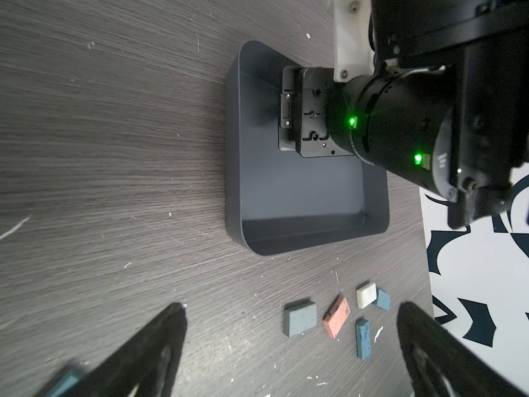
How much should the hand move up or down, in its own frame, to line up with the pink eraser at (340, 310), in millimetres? The gripper's vertical error to the pink eraser at (340, 310), expressed in its own frame, is 186 millimetres down.
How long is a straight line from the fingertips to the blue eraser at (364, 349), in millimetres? I'd put it at 317 millimetres.
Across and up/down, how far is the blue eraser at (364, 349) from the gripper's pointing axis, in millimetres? It's 116 millimetres to the right and 263 millimetres down.
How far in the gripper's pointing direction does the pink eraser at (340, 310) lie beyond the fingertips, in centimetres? 13.9 centimetres along the approach axis.
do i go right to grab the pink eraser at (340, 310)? yes
